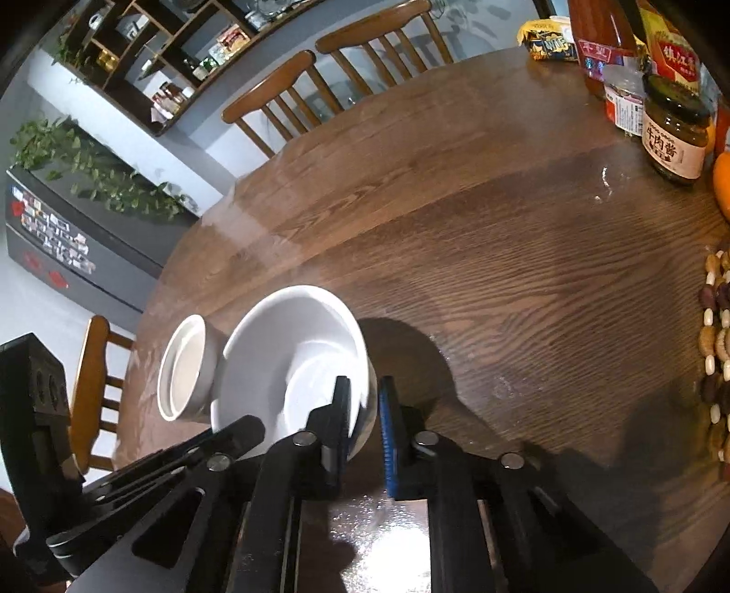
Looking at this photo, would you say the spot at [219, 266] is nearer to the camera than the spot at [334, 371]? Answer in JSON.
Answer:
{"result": false}
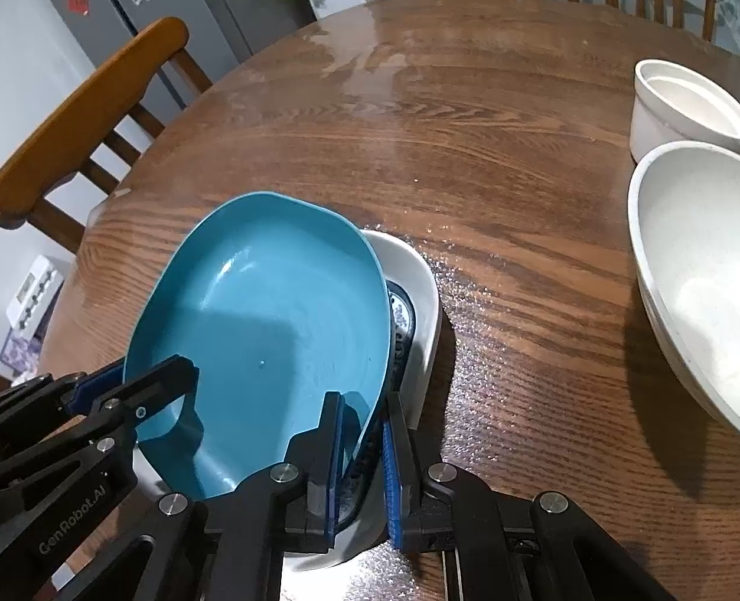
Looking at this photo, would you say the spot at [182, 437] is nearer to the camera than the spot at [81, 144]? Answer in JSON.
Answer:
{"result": true}
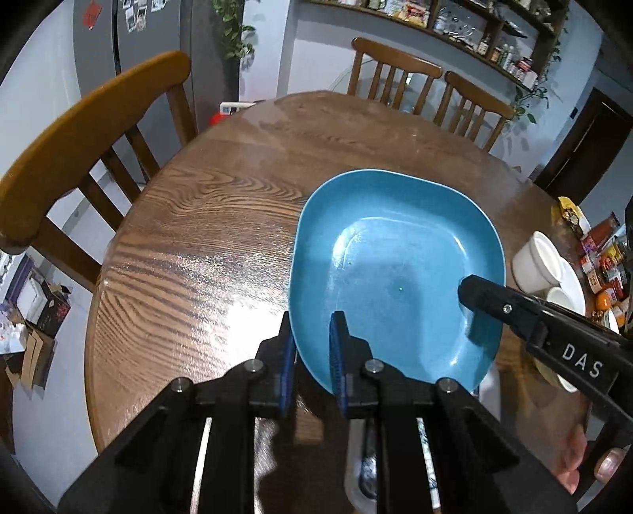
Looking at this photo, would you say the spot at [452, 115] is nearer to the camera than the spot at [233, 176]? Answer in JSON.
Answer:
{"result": false}
